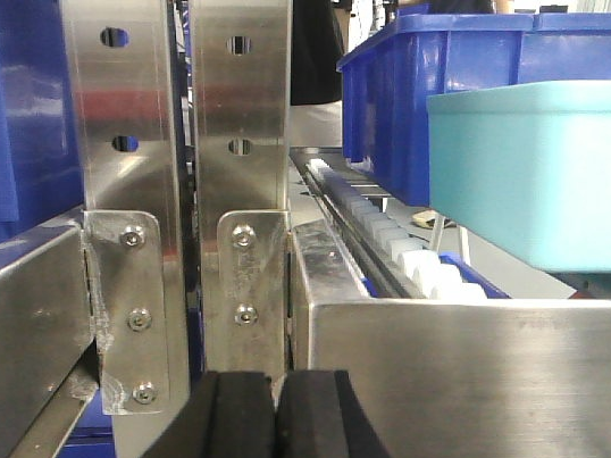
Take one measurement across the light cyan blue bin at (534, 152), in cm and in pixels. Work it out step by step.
True span ≈ 10.0 cm
Endpoints: (534, 83), (534, 266)
Span in pixels = 266 - 83 = 183 px
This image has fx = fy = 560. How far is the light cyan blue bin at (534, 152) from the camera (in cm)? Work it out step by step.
Depth = focal length · true span / span in pixels = 560 · 10.0 / 183 = 30.6 cm
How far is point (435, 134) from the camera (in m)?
0.493
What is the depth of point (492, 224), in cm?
37.0
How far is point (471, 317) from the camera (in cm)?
19.6
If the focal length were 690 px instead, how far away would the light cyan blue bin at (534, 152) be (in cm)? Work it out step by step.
Depth = focal length · true span / span in pixels = 690 · 10.0 / 183 = 37.7 cm
